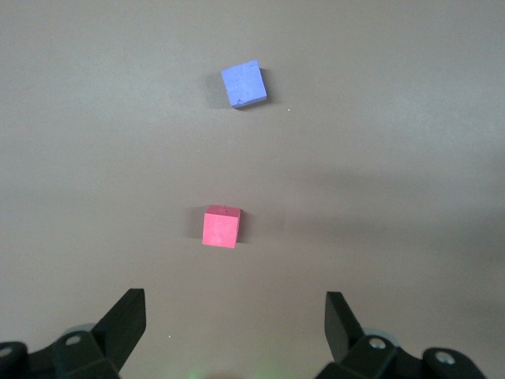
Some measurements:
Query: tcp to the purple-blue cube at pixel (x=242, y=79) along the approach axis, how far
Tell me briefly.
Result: The purple-blue cube at pixel (x=242, y=79): 34.8 cm.
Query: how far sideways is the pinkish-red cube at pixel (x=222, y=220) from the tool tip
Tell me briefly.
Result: Should be 4.8 cm left.
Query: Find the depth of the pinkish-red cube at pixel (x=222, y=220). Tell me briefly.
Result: Its depth is about 54.0 cm.
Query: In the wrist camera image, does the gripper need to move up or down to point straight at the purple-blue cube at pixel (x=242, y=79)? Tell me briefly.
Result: Should be up.
